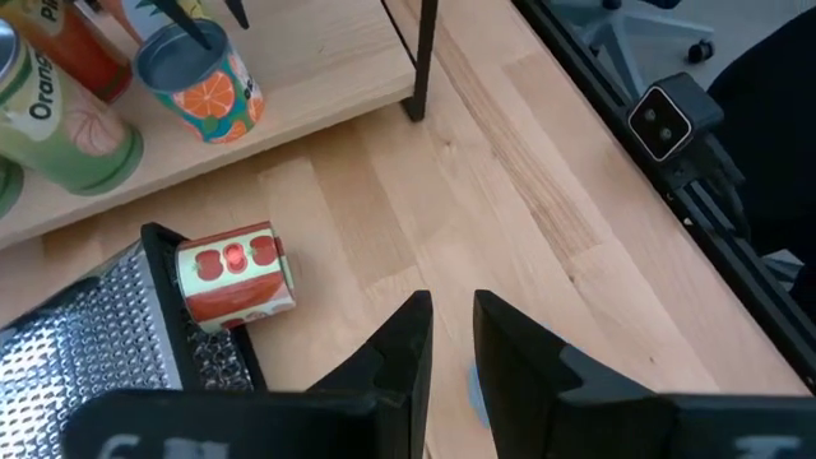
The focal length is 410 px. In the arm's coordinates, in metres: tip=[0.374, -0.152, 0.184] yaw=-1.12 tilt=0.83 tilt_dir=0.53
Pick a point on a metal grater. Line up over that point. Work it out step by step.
Metal grater: pixel (86, 348)
Going straight down, the gripper lands at: (453, 390)
Error right in the image: about -0.211 m
Error up in the image: about 0.017 m
Image right, in the arm's axes = (cos(yaw), sin(yaw)) = (cos(-1.12), sin(-1.12)) = (0.436, -0.900)
Image up, in the arm's axes = (-sin(yaw), cos(yaw)) = (0.900, 0.436)
Move = error right * image right + error up * image up = -0.211 * (0.436, -0.900) + 0.017 * (0.900, 0.436) = (-0.077, 0.197) m
New position = tip + move = (0.374, -0.152) + (-0.077, 0.197) = (0.297, 0.045) m
Distance to move = sqrt((-0.077)^2 + 0.197^2) = 0.212 m
Lined up before moving (within 0.02 m)? 0.212 >= 0.02, so no
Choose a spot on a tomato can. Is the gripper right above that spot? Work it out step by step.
Tomato can: pixel (236, 287)
Going straight down, the gripper lands at: (453, 390)
Error right in the image: about -0.128 m
Error up in the image: about 0.052 m
Image right, in the arm's axes = (cos(yaw), sin(yaw)) = (cos(-1.12), sin(-1.12)) = (0.436, -0.900)
Image up, in the arm's axes = (-sin(yaw), cos(yaw)) = (0.900, 0.436)
Move = error right * image right + error up * image up = -0.128 * (0.436, -0.900) + 0.052 * (0.900, 0.436) = (-0.009, 0.138) m
New position = tip + move = (0.374, -0.152) + (-0.009, 0.138) = (0.365, -0.014) m
Distance to move = sqrt((-0.009)^2 + 0.138^2) = 0.138 m
Lined up (within 0.02 m)? 0.138 >= 0.02, so no
